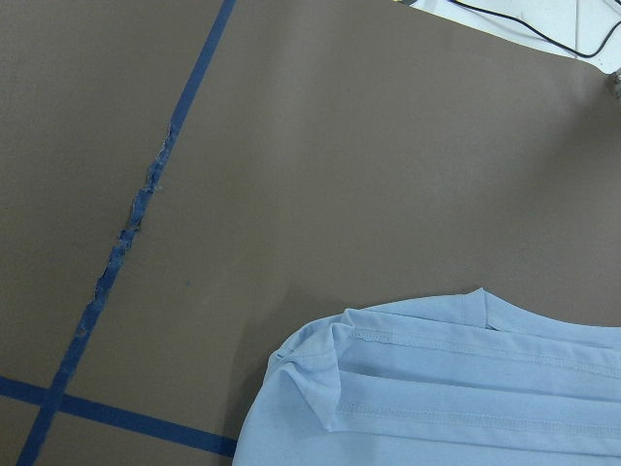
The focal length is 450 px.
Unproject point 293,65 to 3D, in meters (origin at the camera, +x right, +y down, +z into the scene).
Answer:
(-0.015, -0.144, 0.382)

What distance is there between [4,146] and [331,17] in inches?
11.19

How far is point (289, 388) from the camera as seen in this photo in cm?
27.9

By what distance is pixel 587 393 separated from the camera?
12.95 inches

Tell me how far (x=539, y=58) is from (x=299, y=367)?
374 mm

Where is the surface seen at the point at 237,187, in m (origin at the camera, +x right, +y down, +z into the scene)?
(-0.055, -0.036, 0.336)

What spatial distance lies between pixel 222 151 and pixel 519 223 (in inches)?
9.62

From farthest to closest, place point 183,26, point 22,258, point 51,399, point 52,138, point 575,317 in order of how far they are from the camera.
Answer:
point 183,26
point 575,317
point 52,138
point 22,258
point 51,399

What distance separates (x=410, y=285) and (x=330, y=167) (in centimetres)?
11.0

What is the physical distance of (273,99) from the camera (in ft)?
1.207

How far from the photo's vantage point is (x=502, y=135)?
395 millimetres

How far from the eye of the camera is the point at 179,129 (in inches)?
13.56

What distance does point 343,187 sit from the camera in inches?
13.84

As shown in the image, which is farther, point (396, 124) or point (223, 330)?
point (396, 124)

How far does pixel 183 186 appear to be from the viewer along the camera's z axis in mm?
329

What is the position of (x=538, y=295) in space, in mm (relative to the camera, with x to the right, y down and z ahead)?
(175, 46, 349)

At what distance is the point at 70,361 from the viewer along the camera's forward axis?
278 mm

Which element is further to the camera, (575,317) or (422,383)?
(575,317)

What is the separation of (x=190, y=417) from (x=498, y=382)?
212mm

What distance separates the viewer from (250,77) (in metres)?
0.371

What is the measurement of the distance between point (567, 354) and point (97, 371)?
1.077 ft

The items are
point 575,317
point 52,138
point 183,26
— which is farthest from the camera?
point 183,26
